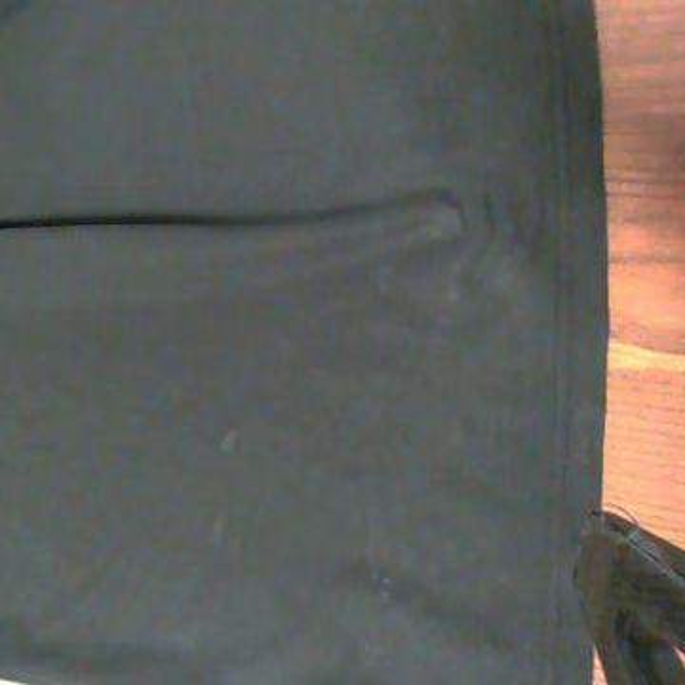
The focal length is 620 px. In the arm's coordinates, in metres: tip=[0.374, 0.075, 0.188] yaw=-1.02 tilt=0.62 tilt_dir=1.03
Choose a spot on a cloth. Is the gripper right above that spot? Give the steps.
Cloth: at (162, 326)
Going straight down, the gripper lands at: (404, 462)
Error right in the image ≈ -0.122 m
Error up in the image ≈ 0.067 m
Image right, in the arm's axes = (cos(yaw), sin(yaw)) = (cos(-1.02), sin(-1.02)) = (0.523, -0.852)
Image up, in the arm's axes = (-sin(yaw), cos(yaw)) = (0.852, 0.523)
Move = error right × image right + error up × image up = -0.122 × (0.523, -0.852) + 0.067 × (0.852, 0.523) = (-0.007, 0.139) m
Goal = tip + move = (0.374, 0.075) + (-0.007, 0.139) = (0.367, 0.214) m
Length of the move = √((-0.007)² + 0.139²) = 0.139 m
Lined up (within 0.02 m)? 0.139 ≥ 0.02, so no
